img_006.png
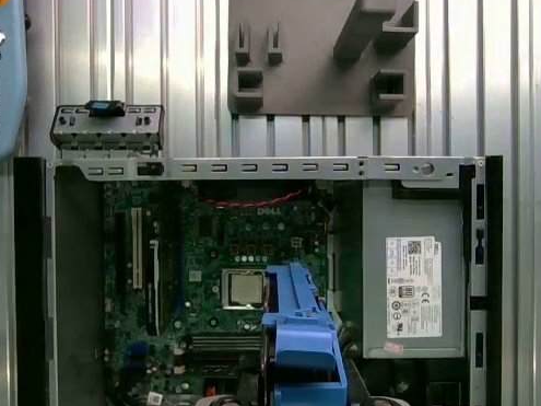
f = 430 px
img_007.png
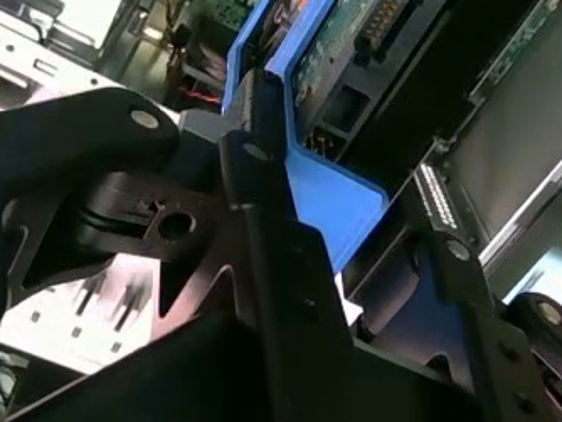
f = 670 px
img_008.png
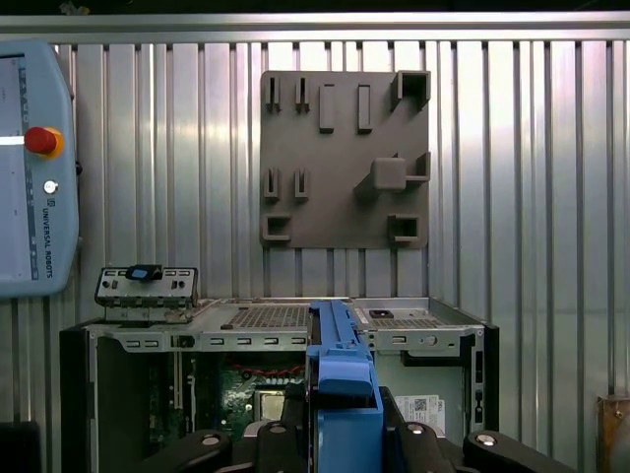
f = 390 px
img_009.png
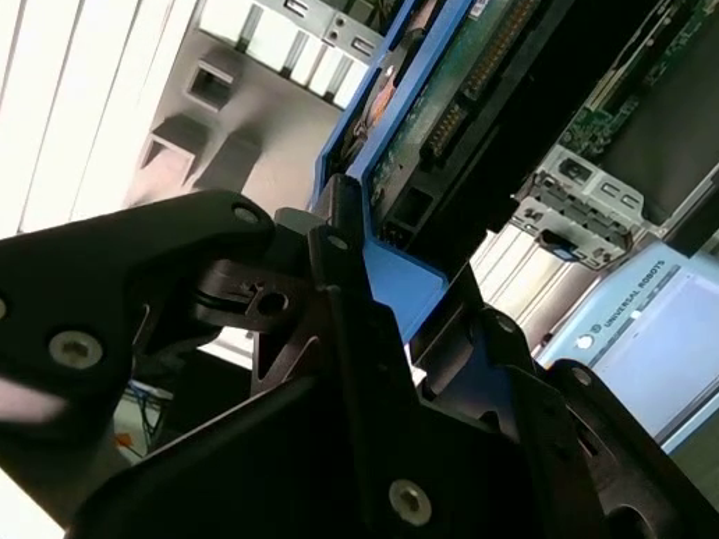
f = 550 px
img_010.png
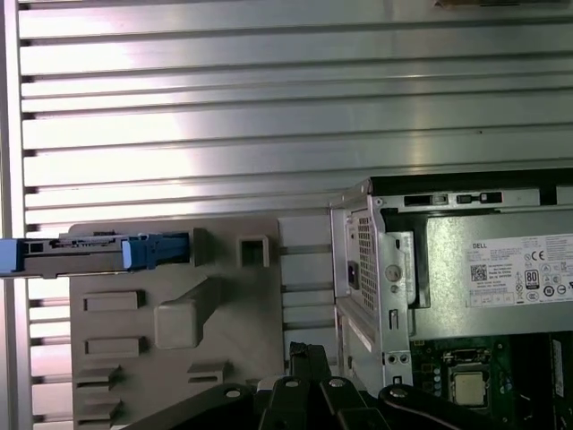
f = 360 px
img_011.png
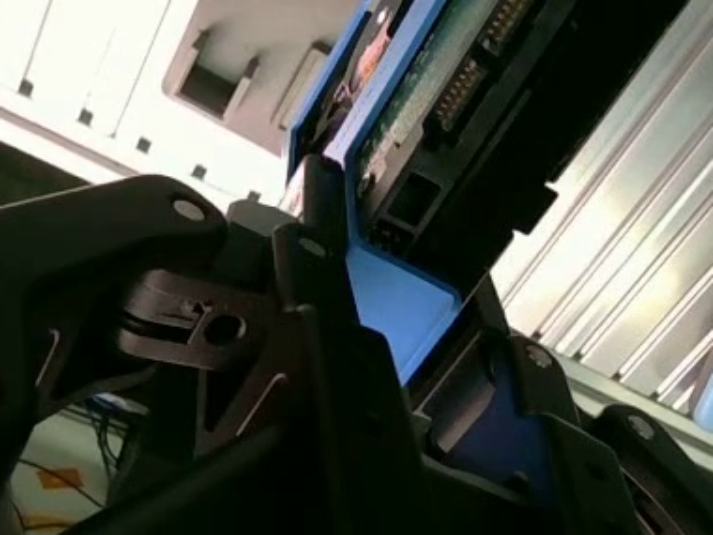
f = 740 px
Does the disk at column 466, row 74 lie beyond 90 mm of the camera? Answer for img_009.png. Yes
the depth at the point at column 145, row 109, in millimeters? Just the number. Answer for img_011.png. 476
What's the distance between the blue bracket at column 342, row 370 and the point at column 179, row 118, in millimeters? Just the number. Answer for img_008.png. 445
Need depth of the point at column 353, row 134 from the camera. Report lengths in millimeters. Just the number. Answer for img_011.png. 166
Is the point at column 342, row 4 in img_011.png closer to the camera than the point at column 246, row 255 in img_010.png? No
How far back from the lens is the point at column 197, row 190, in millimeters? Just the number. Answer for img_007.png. 111
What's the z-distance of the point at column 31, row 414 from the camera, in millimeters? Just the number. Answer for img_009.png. 63
